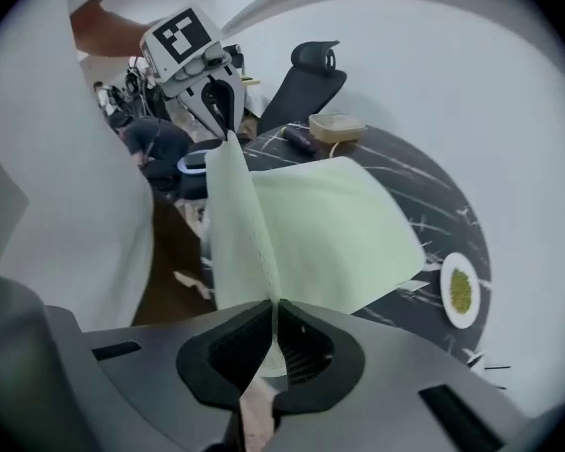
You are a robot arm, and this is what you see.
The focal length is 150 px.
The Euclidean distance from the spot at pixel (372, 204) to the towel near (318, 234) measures 14 cm.
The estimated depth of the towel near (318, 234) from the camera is 25 cm.
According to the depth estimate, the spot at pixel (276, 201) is 28 cm from the camera.
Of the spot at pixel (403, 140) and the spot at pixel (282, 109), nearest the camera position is the spot at pixel (403, 140).
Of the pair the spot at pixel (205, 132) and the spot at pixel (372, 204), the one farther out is the spot at pixel (205, 132).
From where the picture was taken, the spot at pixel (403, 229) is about 26 cm away.
